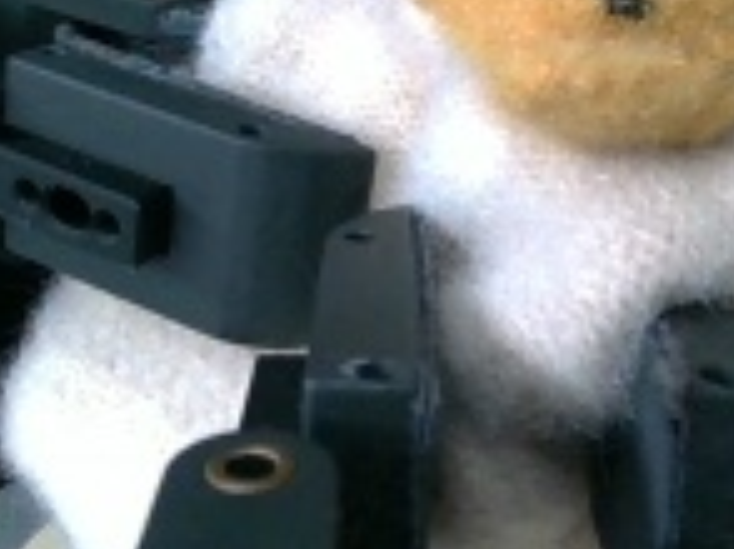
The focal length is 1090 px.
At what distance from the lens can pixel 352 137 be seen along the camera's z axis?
0.409ft

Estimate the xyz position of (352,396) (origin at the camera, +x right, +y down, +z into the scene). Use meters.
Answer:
(-0.001, 0.008, 0.069)

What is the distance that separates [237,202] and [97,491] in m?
0.05

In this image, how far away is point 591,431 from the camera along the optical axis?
9.0cm

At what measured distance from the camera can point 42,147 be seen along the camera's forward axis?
11.5cm

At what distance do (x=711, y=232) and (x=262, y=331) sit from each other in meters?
0.05

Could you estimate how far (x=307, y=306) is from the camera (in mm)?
116

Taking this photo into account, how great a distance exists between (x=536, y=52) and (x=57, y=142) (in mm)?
51

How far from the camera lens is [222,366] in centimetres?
13.0

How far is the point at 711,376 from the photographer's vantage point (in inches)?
2.90

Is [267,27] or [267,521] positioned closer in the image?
[267,521]

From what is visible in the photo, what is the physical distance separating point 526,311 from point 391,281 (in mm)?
12

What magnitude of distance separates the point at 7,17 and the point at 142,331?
0.06 meters

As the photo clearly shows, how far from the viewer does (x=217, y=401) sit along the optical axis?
12.9cm

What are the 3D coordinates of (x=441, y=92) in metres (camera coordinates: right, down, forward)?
(0.008, -0.020, 0.120)

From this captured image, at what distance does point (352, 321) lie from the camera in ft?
0.26

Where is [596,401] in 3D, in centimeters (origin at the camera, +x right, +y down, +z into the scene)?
(1.8, 1.0, 8.6)

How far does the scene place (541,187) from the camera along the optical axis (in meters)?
0.09

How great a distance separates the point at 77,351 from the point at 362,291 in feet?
0.21
